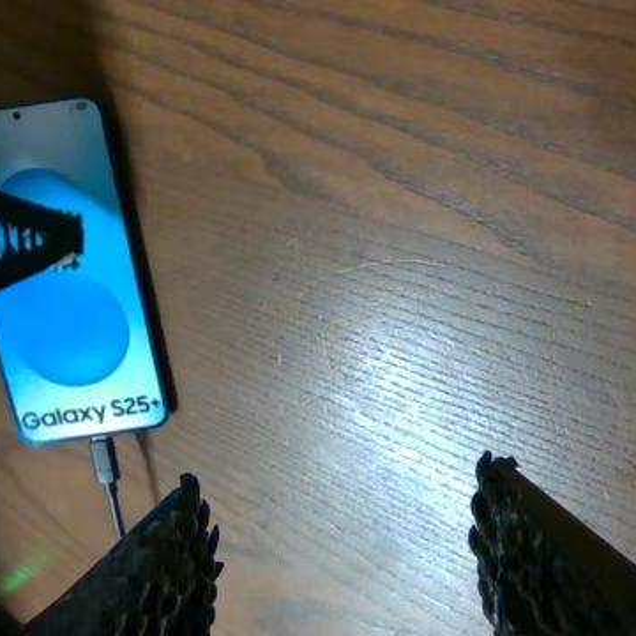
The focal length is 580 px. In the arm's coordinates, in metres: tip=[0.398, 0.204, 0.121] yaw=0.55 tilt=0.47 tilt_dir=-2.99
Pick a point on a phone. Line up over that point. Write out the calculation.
Phone: at (32, 149)
Where the gripper would land: (475, 331)
Gap right in the picture ≈ -0.190 m
Gap up in the picture ≈ 0.065 m
Picture right, in the arm's axes = (cos(yaw), sin(yaw)) = (cos(0.55), sin(0.55)) = (0.853, 0.523)
Picture up, in the arm's axes = (-sin(yaw), cos(yaw)) = (-0.523, 0.853)
Move = gap right * picture right + gap up * picture up = -0.190 * (0.853, 0.523) + 0.065 * (-0.523, 0.853) = (-0.196, -0.044) m
Goal = tip + move = (0.398, 0.204) + (-0.196, -0.044) = (0.202, 0.160) m
Distance to move = sqrt((-0.196)^2 + (-0.044)^2) = 0.201 m
Lined up before the move (within 0.02 m)? 0.201 >= 0.02, so no
